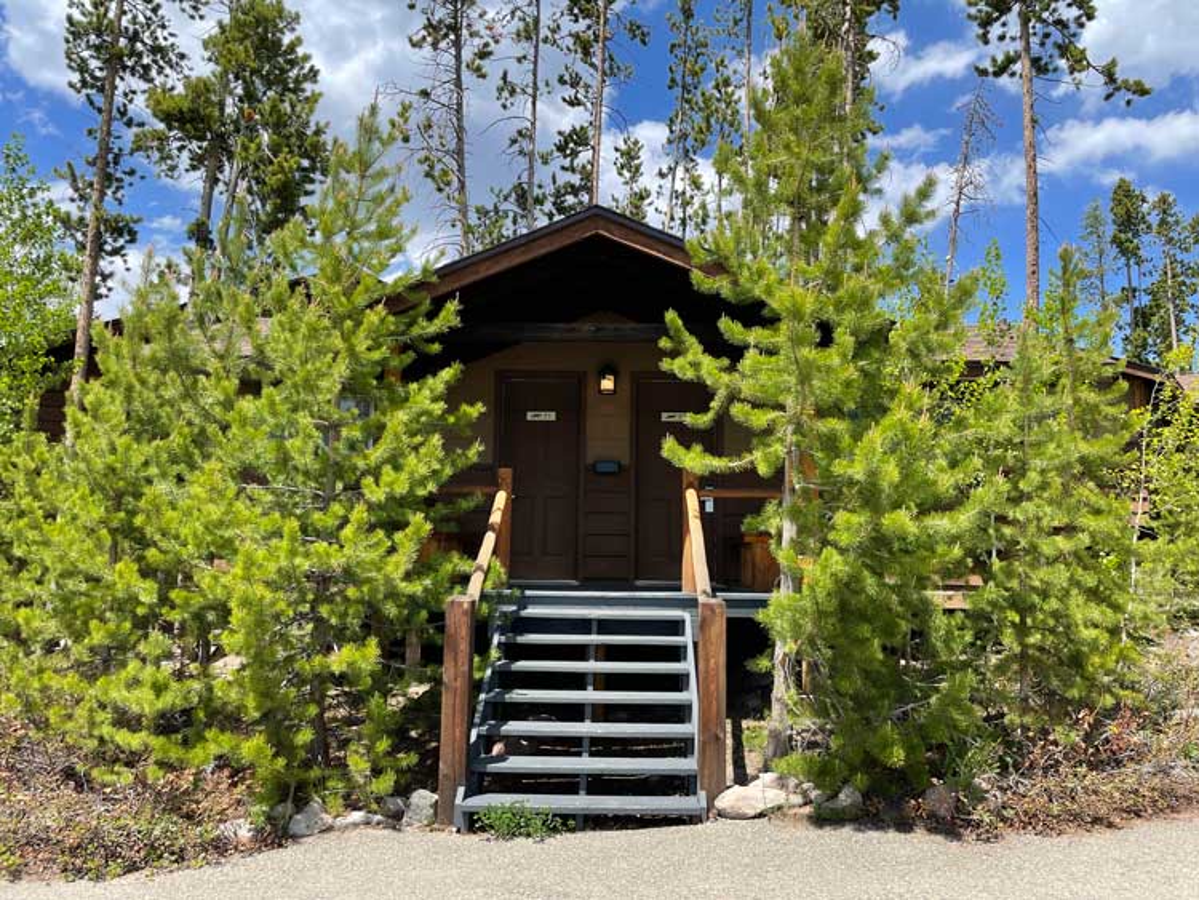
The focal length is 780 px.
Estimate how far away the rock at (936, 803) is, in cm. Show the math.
Edge pixels: (939, 783), (939, 822)
Physical size ≈ 22.9 cm
Size in the image = 822 − 783 = 39 px
Depth = focal length × physical size / size in the image = 780 × 22.9 / 39 = 458.0 cm
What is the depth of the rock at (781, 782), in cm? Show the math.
Edge pixels: (756, 778), (801, 792)
Physical size ≈ 29.9 cm
Size in the image = √((801 − 756)² + (792 − 778)²) = 47 px
Depth = focal length × physical size / size in the image = 780 × 29.9 / 47 = 496.2 cm
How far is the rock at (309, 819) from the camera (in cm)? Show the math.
Edge pixels: (287, 835), (324, 807)
Physical size ≈ 27.8 cm
Size in the image = √((324 − 287)² + (835 − 807)²) = 46 px
Depth = focal length × physical size / size in the image = 780 × 27.8 / 46 = 471.4 cm
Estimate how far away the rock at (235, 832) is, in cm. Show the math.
Edge pixels: (218, 832), (257, 832)
Physical size ≈ 22.6 cm
Size in the image = 257 − 218 = 39 px
Depth = focal length × physical size / size in the image = 780 × 22.6 / 39 = 452.0 cm
